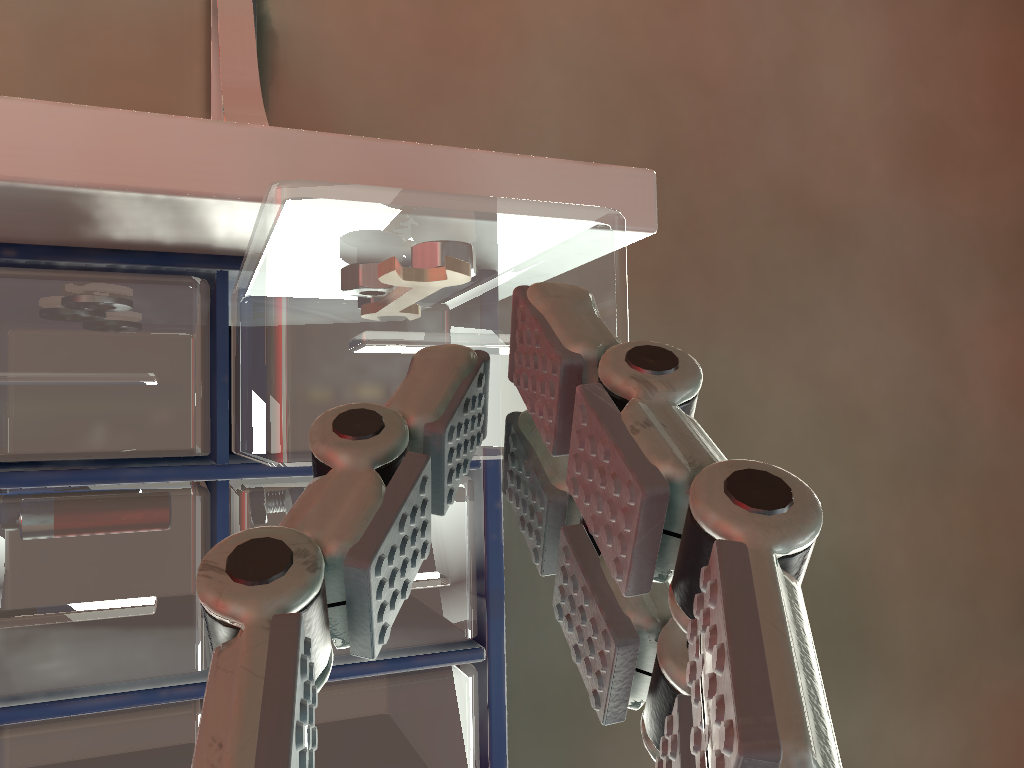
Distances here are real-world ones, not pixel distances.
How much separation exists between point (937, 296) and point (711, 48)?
0.266 m

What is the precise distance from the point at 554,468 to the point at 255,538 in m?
0.054

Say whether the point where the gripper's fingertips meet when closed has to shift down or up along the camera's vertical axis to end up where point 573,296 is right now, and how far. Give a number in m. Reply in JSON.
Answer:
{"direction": "up", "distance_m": 0.019}

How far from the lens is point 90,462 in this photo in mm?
331

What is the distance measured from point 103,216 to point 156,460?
136mm

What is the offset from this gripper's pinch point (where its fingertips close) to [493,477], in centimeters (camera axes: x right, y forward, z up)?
(-0.5, 17.1, -3.1)

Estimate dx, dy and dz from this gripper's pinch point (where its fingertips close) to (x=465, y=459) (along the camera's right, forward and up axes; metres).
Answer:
(-0.005, -0.004, -0.008)

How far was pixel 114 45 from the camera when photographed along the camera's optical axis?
43.4 cm

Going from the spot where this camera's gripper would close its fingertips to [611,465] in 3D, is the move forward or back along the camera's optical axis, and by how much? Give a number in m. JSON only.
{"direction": "back", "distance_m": 0.042}

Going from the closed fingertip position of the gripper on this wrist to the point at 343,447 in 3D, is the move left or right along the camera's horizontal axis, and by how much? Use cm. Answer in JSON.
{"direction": "left", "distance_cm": 2.2}

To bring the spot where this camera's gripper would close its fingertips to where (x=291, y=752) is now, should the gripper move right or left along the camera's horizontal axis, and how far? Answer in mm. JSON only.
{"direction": "left", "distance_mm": 19}

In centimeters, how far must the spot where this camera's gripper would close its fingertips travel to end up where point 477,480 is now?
18.0

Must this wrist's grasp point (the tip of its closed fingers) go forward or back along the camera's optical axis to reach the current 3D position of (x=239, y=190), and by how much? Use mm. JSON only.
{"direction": "forward", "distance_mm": 75}

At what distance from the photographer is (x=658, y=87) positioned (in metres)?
0.560

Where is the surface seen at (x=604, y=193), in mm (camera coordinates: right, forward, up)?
(30, 262, 61)

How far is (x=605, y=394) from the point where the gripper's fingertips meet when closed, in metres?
0.038

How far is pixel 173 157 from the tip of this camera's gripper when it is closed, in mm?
128

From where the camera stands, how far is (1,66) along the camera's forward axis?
0.414 metres

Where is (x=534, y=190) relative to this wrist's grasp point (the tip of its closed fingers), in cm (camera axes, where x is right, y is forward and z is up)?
(1.0, 10.7, 6.5)

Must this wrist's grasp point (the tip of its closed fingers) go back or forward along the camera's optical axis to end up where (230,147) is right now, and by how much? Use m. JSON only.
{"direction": "forward", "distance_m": 0.074}
